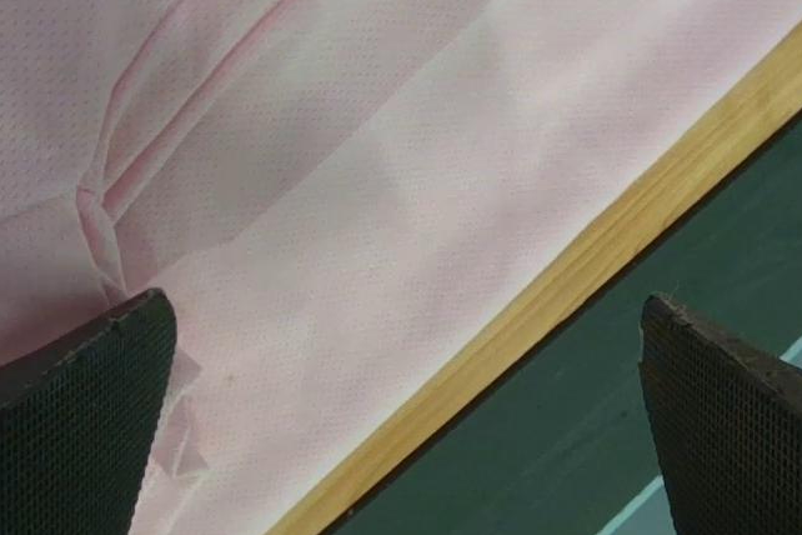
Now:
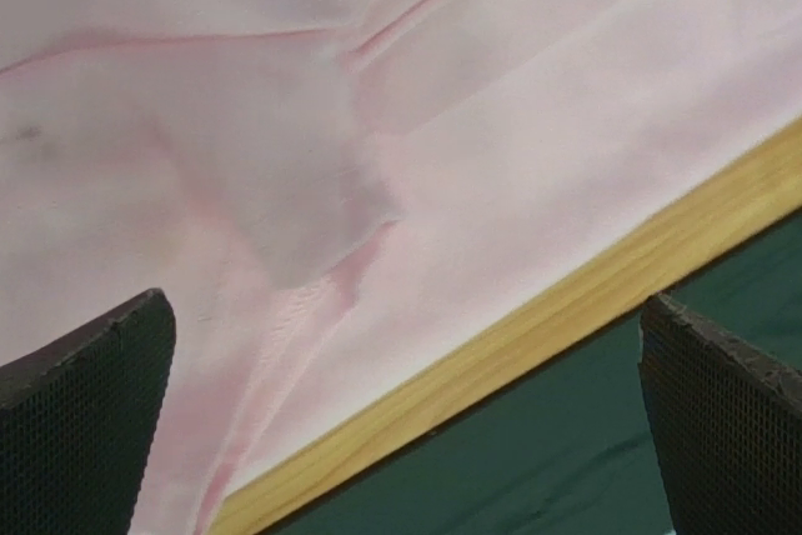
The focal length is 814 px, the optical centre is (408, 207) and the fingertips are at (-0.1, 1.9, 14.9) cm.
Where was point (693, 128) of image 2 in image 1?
[628, 113]
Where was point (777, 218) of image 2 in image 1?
[739, 162]
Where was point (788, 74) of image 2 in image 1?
[749, 1]
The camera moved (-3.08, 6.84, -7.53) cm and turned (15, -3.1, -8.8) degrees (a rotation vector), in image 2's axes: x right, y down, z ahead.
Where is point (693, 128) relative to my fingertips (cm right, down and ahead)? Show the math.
In image 1: (628, 113)
Lens distortion: small
With the camera's turn undone = (628, 113) rotated by (-15, 3.1, 8.8) degrees = (674, 366)
Parallax in y = 366 - 128 = 238 px
Pixels from centre = 366 - 207 = 159 px
Depth = (focal length * move down - pixels from centre * move ahead) / parallax = (814 * 6.84 - 159 * (-7.53)) / 238 = (5567.76 - (-1197.27)) / 238 = 6765.03 / 238 = 28.4 cm
Right of the camera = (x - centre x) * depth / focal length = (693 - 408) * 28.4 / 814 = 9.9 cm
Down from the camera = (y - centre y) * depth / focal length = (128 - 207) * 28.4 / 814 = -2.8 cm
From the fingertips = (right, down, depth) - fingertips = (9.9, -2.8, 28.4) - (-0.1, 1.9, 14.9) = (10.0, -4.7, 13.5) cm
Would closing now pinch that exact spot? no
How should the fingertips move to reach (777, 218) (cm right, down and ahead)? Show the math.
In image 1: (739, 162)
Lens distortion: small
With the camera's turn undone = (739, 162) rotated by (-15, 3.1, 8.8) degrees = (788, 437)
Parallax in y = 437 - 218 = 219 px
Pixels from centre = 437 - 207 = 230 px
Depth = (focal length * move down - pixels from centre * move ahead) / parallax = (814 * 6.84 - 230 * (-7.53)) / 219 = (5567.76 - (-1731.9)) / 219 = 7299.66 / 219 = 33.3 cm
Right of the camera = (x - centre x) * depth / focal length = (777 - 408) * 33.3 / 814 = 15.1 cm
Down from the camera = (y - centre y) * depth / focal length = (218 - 207) * 33.3 / 814 = 0.4 cm
From the fingertips = (right, down, depth) - fingertips = (15.1, 0.4, 33.3) - (-0.1, 1.9, 14.9) = (15.2, -1.5, 18.4) cm
Would closing now pinch that exact spot? no
